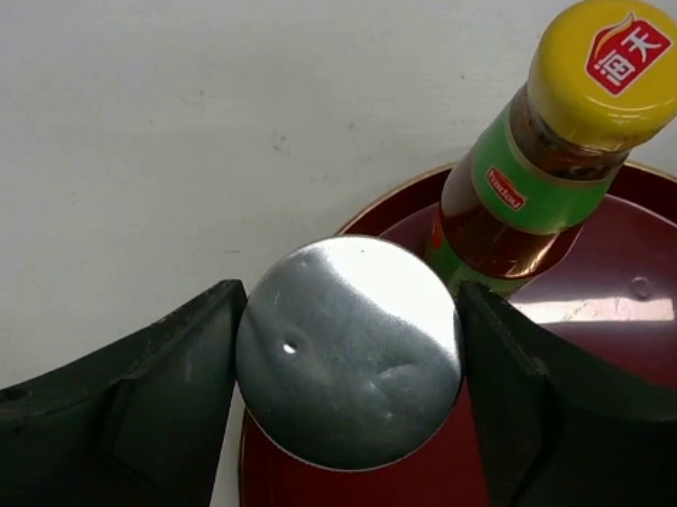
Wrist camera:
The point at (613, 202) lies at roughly 29.9 centimetres from the camera.
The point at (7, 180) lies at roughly 32.8 centimetres from the camera.
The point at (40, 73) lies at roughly 34.3 centimetres from the camera.
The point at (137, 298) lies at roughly 30.6 centimetres from the camera.
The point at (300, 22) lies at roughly 34.1 centimetres from the camera.
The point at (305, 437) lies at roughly 13.3 centimetres from the camera.
